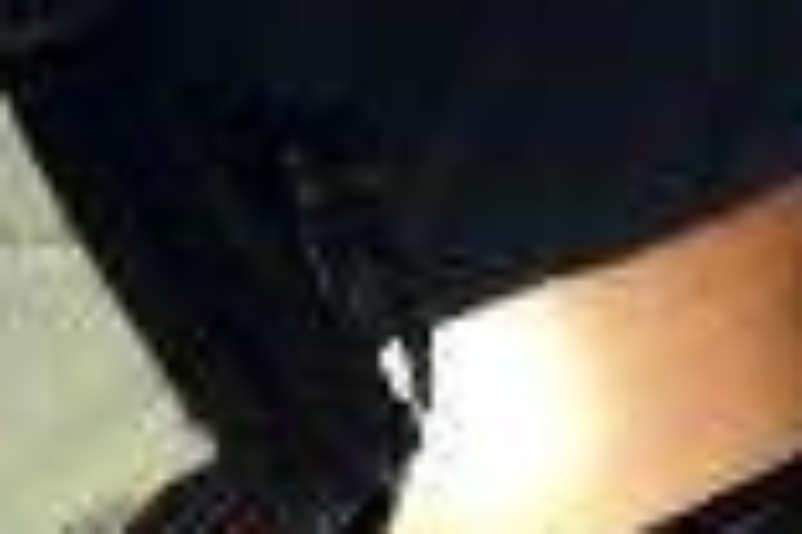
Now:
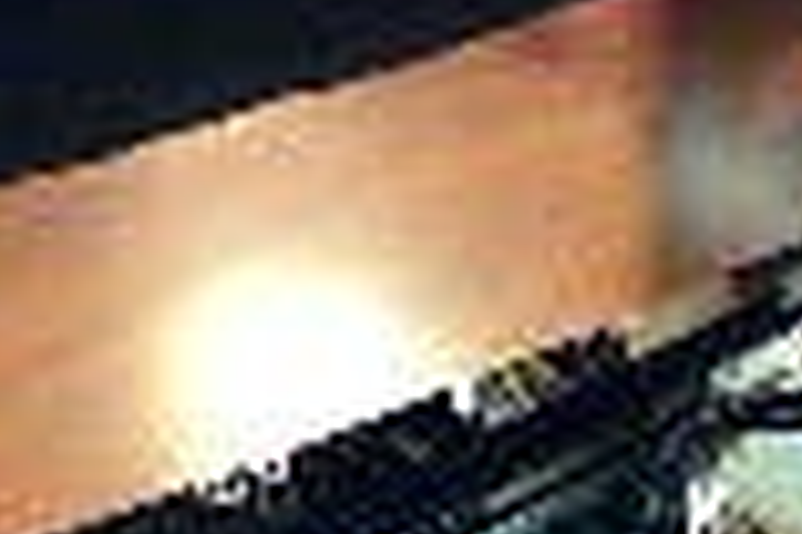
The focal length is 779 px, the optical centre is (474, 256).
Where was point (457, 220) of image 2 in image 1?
[654, 394]
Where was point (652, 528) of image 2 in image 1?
out of view
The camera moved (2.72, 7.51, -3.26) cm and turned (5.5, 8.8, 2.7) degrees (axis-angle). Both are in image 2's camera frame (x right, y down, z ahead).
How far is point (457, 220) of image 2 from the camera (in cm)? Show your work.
Same point in image 1: (654, 394)
Lens distortion: small
With the camera's turn undone = (654, 394) rotated by (-5.5, -8.8, -2.7) degrees = (542, 463)
Shift in y = 463 - 220 = 243 px
Pixels from centre = 463 - 256 = 207 px
Depth = (focal length × move down - pixels from centre × move ahead) / shift = (779 × 7.51 - 207 × (-3.26)) / 243 = (5850.29 - (-674.82)) / 243 = 6525.11 / 243 = 26.9 cm
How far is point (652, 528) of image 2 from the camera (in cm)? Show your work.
Same point in image 1: out of view, so can't triangulate
Depth by eye ≈ 52.2 cm
